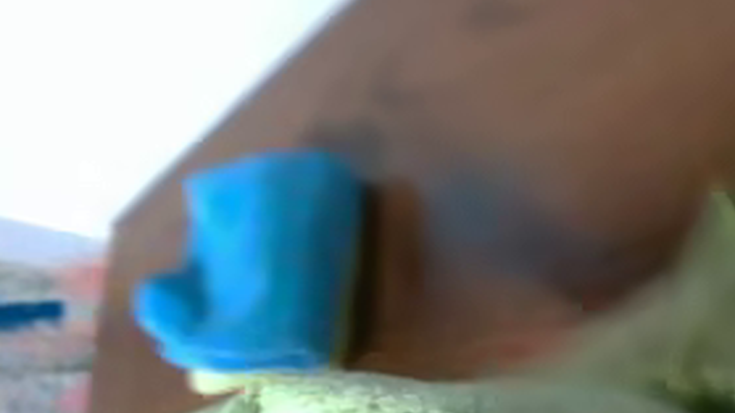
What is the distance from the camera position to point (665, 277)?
0.33 m

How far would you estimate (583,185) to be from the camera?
1.276 ft

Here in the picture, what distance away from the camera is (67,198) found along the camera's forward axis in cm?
117.0

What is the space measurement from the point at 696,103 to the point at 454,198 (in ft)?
0.54

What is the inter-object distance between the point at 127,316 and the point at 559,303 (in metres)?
0.68

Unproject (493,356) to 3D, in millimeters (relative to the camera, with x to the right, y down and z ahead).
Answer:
(63, 74, 413)

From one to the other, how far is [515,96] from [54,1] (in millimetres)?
491

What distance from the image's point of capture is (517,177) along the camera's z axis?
1.418 feet

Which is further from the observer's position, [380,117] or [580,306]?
[380,117]

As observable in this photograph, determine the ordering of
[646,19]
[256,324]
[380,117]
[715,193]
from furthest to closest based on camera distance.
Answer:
[380,117] → [256,324] → [646,19] → [715,193]

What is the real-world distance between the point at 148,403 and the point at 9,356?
48.3 centimetres

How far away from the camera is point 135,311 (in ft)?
3.10

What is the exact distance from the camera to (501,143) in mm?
453

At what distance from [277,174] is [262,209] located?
2.3cm

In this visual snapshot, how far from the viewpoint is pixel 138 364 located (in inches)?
35.15

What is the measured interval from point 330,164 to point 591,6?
0.20 m

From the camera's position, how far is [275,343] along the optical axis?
0.51 metres

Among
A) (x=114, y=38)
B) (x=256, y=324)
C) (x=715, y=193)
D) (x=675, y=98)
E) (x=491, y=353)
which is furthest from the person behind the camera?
(x=114, y=38)

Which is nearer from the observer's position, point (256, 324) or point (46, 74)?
point (256, 324)

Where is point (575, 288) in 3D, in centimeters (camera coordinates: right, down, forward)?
(9.4, 3.7, 37.6)

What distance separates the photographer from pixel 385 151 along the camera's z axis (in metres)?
0.56

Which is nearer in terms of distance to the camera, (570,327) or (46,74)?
(570,327)

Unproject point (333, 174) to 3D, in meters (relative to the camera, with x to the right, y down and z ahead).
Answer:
(-0.019, -0.019, 0.543)
